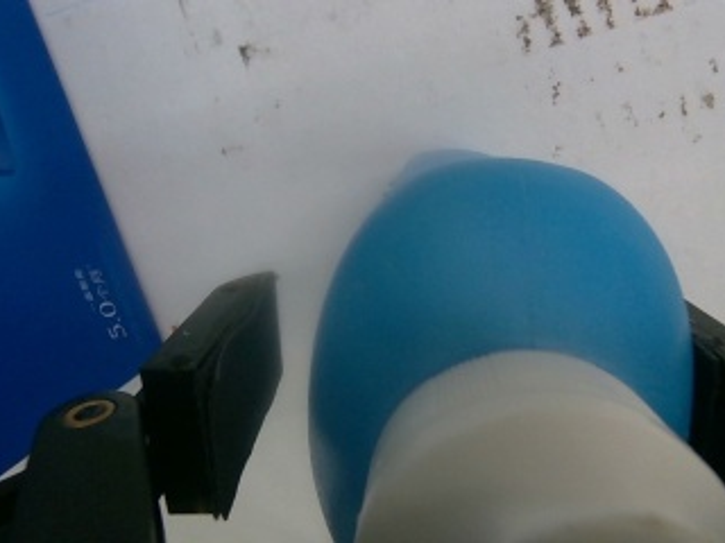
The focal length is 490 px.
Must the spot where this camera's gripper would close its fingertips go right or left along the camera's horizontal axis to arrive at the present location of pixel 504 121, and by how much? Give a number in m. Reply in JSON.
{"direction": "right", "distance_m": 0.045}

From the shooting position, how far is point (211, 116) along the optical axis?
220 millimetres

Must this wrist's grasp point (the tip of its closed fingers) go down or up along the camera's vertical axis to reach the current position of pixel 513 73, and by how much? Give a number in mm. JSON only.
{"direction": "up", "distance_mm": 91}

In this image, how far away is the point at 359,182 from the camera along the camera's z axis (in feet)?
0.72

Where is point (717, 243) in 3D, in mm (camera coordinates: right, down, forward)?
(158, -13, 210)

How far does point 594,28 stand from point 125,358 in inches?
9.48

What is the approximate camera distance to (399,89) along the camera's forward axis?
209mm

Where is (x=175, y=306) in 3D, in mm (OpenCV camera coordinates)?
(-90, 17, 241)

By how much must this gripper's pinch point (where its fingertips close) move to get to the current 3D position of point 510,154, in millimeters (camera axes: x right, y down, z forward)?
(49, -58, 97)

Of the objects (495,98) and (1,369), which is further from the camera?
(495,98)

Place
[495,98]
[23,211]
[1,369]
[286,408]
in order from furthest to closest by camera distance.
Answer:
[286,408]
[495,98]
[23,211]
[1,369]

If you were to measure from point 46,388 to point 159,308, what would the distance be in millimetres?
71

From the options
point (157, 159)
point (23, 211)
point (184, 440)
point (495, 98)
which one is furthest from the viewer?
point (157, 159)

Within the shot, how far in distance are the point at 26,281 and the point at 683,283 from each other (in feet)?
0.88

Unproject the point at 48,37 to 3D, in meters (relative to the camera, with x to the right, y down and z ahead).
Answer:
(-0.136, -0.102, 0.219)

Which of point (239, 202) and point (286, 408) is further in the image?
point (286, 408)

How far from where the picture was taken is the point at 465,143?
21.1cm

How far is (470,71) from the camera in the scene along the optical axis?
20.4cm

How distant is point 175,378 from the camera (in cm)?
7.3

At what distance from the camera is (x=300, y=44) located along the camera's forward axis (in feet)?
0.69

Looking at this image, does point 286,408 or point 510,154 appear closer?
point 510,154

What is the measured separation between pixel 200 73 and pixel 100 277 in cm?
9.7

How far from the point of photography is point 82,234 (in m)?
0.21

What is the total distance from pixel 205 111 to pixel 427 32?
10.2cm

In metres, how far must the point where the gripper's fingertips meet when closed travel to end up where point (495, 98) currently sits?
0.13

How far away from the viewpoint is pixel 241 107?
8.56 inches

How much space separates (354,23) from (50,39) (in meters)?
0.13
